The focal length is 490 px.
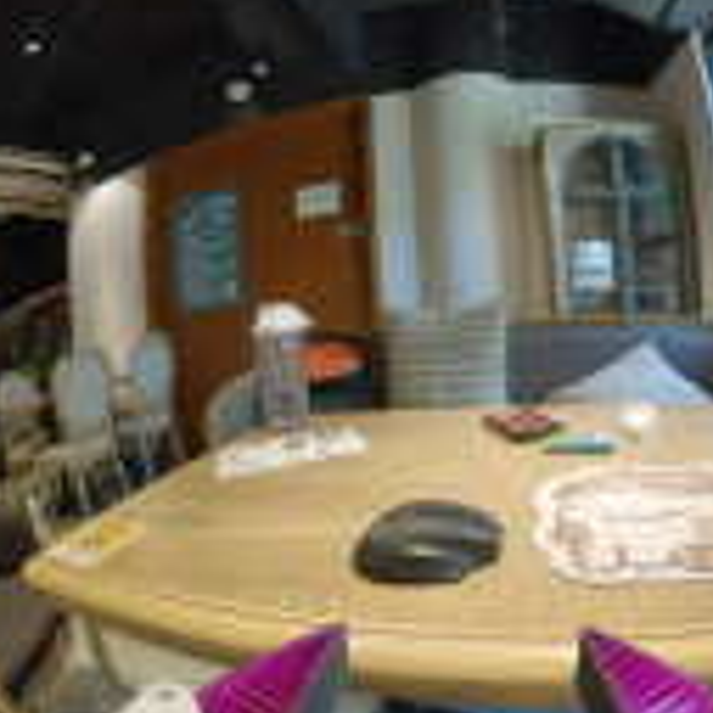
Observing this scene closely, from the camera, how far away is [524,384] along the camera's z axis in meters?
1.650

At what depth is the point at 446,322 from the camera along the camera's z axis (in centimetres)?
170.6

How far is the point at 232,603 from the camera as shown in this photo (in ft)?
1.059

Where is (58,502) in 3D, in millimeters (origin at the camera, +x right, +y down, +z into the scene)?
(-2193, 865, 2910)

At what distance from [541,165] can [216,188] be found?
228.5cm

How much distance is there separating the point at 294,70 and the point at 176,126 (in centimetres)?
97.2

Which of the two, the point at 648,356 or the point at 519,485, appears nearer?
the point at 519,485

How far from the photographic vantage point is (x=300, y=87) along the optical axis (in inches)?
114.05

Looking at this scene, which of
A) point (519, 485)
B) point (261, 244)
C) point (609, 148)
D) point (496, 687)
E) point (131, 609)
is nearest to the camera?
point (496, 687)

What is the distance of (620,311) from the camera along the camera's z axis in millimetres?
2471

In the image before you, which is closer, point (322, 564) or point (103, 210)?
point (322, 564)

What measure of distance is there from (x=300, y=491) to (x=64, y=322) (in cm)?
577.8

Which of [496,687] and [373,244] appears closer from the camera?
[496,687]

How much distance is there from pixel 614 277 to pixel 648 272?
0.740 feet

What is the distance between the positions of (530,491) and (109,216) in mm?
4175

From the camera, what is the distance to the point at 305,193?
3.293 metres

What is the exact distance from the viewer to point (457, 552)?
319 mm

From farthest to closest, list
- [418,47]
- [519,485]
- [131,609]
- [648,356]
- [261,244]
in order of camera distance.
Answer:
[261,244]
[418,47]
[648,356]
[519,485]
[131,609]

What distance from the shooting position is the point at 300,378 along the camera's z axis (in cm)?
85.4

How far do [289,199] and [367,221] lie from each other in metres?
0.606

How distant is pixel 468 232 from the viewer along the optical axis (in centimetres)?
283.2

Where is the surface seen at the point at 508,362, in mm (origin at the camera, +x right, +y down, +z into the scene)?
(523, 11, 1663)

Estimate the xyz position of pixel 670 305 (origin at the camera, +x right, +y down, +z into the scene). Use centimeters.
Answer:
(176.7, -37.4, 242.1)
